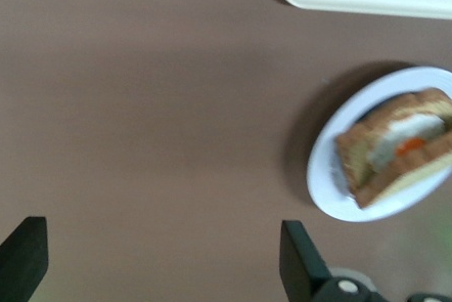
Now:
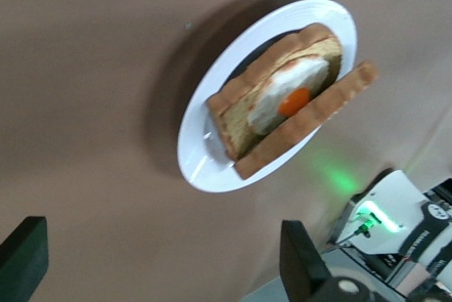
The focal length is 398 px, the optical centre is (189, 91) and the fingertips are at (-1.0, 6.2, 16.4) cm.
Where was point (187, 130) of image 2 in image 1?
[316, 159]
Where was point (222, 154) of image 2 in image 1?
[344, 187]
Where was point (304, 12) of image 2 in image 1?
[421, 78]
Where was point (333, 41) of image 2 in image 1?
[448, 103]
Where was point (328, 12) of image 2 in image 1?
[444, 80]
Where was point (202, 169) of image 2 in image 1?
[327, 196]
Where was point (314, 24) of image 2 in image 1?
[430, 88]
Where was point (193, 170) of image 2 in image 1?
[320, 195]
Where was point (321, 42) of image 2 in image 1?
[435, 102]
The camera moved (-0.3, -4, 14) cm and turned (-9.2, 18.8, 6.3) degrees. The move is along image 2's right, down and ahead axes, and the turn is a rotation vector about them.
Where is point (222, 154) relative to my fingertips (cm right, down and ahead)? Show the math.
In image 1: (344, 187)
Lens distortion: small
With the camera's turn undone = (344, 187) rotated by (9.2, -18.8, -6.3) degrees = (210, 108)
Disparity in y = 108 - 154 = -46 px
Pixels from centre = 108 - 91 = 17 px
Depth = (focal length × move down - pixels from centre × move ahead) / disparity = (398 × (-4) - 17 × 14) / (-46) = (-1592 - 238) / (-46) = -1830 / (-46) = 39.8 cm
Right of the camera = (x - centre x) × depth / focal length = (222 - 189) × 39.8 / 398 = 3.3 cm
Down from the camera = (y - centre y) × depth / focal length = (154 - 91) × 39.8 / 398 = 6.3 cm
From the fingertips = (right, down, depth) - fingertips = (3.3, 6.3, 39.8) - (-1.0, 6.2, 16.4) = (4.3, 0.1, 23.4) cm
If I closed now, would that point be between the fingertips? no
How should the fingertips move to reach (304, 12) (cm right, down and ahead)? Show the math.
In image 1: (421, 78)
Lens distortion: small, but the shift is too small to rely on once the turn is undone
Depth ≈ 33.3 cm
Right of the camera = (x - centre x) × depth / focal length = (304 - 189) × 33.3 / 398 = 9.6 cm
Down from the camera = (y - centre y) × depth / focal length = (12 - 91) × 33.3 / 398 = -6.6 cm
From the fingertips = (right, down, depth) - fingertips = (9.6, -6.6, 33.3) - (-1.0, 6.2, 16.4) = (10.6, -12.8, 16.9) cm
If I closed now, would that point be between the fingertips? no
